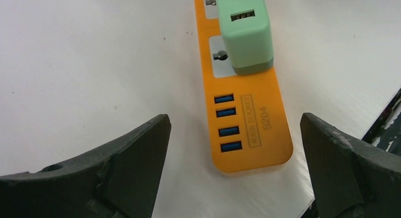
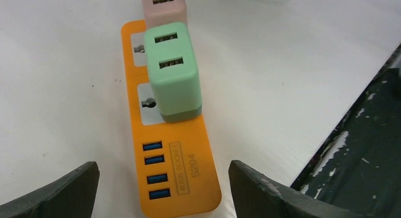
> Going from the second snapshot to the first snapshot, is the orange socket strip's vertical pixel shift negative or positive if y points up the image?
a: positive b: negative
a
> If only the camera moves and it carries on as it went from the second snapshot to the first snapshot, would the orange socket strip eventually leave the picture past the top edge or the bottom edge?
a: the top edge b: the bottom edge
a
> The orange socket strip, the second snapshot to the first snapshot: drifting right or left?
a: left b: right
b
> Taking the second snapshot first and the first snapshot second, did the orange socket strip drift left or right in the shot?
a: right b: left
a
